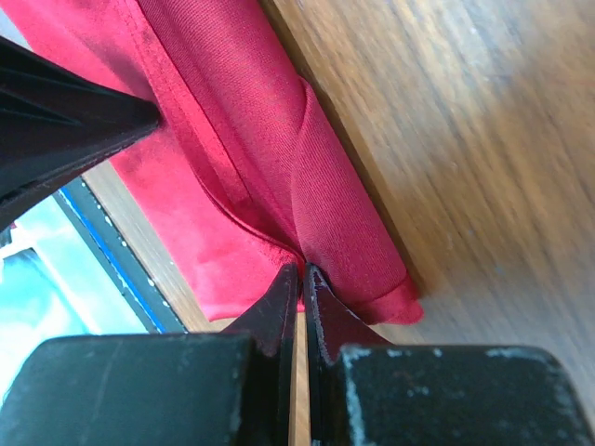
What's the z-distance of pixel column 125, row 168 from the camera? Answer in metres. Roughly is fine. Roughly 0.21 m
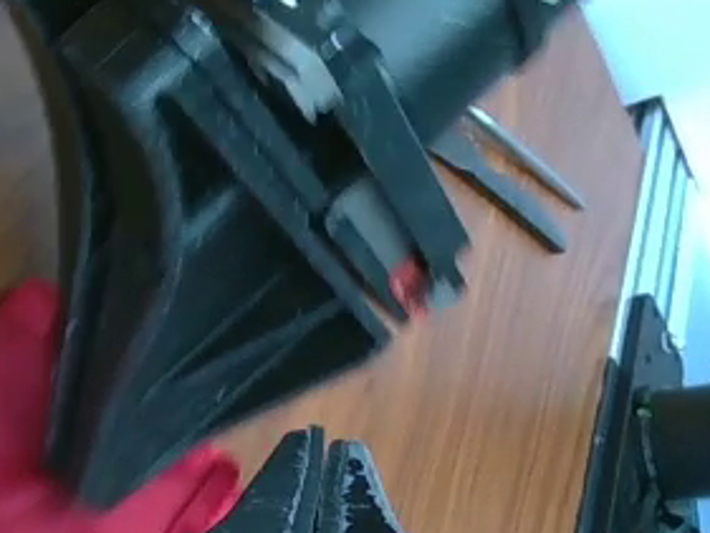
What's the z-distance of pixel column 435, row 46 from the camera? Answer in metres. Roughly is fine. Roughly 0.18 m
